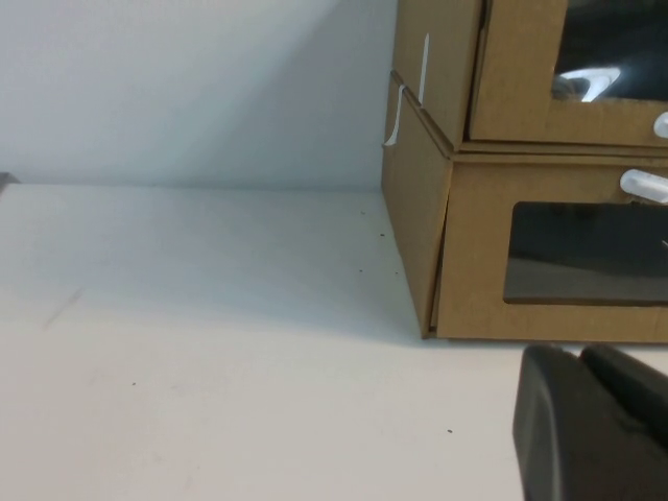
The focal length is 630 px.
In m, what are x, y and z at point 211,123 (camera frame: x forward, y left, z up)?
(0.664, 0.121, 0.142)

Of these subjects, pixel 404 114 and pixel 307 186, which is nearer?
pixel 404 114

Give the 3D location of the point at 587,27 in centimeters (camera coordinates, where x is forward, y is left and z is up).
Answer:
(39.8, -16.2, 14.4)

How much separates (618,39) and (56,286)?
432 mm

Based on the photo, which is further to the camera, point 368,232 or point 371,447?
point 368,232

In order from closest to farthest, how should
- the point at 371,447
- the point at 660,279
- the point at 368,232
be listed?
1. the point at 371,447
2. the point at 660,279
3. the point at 368,232

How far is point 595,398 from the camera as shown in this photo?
93 millimetres

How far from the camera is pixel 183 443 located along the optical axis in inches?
13.60

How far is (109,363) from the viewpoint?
40.4 cm

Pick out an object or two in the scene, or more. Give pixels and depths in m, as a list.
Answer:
- pale wall (187,82): 0.644 m

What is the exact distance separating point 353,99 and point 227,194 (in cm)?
16.9

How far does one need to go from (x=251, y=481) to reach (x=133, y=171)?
447 mm

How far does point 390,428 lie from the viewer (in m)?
0.36

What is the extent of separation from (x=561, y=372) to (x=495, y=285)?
331 millimetres

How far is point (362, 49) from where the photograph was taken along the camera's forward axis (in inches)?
25.11

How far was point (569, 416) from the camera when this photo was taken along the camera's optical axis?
88mm

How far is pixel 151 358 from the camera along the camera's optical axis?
41.0cm

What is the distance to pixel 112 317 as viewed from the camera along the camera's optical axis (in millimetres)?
453
